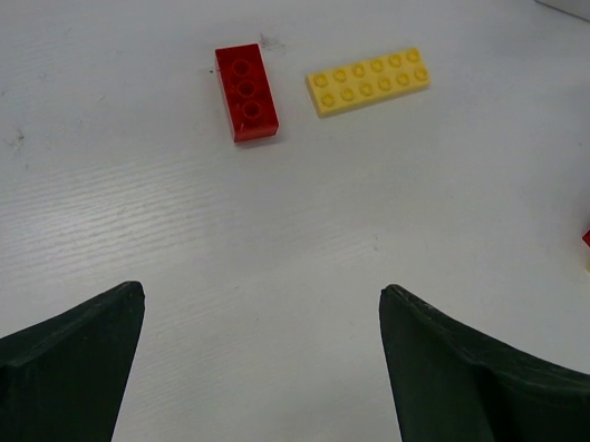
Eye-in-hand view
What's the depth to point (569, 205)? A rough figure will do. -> Around 36cm.
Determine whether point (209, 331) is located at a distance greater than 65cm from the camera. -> Nope.
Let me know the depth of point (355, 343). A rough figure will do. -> Around 31cm.
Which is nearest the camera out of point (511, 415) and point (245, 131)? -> Point (511, 415).
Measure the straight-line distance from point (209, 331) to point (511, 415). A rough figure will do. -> Around 25cm.
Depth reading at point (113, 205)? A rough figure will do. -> Around 29cm.
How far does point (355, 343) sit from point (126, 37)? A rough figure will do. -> Around 28cm.
